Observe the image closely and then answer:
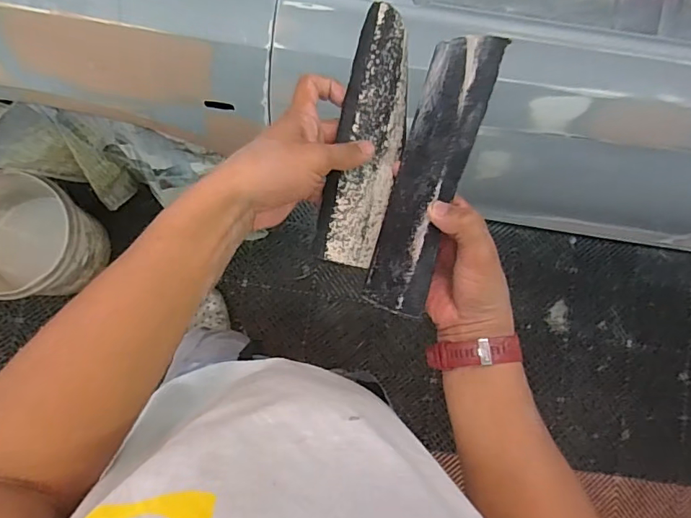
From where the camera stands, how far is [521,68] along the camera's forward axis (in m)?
0.675

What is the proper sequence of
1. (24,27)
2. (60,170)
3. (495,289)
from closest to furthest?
(495,289), (24,27), (60,170)

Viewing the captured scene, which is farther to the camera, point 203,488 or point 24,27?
point 24,27

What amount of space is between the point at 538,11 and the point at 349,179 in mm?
377

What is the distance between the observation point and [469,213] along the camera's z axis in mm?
378

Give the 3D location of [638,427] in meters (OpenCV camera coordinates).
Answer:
(0.908, 0.522, 1.517)

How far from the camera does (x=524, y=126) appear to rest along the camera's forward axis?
2.355ft

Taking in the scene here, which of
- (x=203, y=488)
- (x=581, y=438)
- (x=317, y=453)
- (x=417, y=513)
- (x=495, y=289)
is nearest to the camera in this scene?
(x=203, y=488)

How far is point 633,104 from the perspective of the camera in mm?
664

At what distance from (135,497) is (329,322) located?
4.013 feet

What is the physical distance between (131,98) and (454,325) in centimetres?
67.1

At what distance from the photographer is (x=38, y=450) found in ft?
0.943

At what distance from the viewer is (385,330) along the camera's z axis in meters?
1.455

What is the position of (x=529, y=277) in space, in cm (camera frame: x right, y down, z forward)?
(57.8, 5.8, 154.2)

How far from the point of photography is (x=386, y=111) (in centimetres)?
43.4

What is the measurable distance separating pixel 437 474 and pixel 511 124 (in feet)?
1.776

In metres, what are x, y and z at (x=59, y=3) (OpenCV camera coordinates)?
(-0.384, -0.343, 0.658)

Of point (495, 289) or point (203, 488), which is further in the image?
point (495, 289)

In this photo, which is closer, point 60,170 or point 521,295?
point 60,170

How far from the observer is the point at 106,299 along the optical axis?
1.041 feet

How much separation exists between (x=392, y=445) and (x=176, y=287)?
20.0 cm

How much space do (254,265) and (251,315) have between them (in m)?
0.153

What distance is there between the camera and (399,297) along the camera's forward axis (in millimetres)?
409
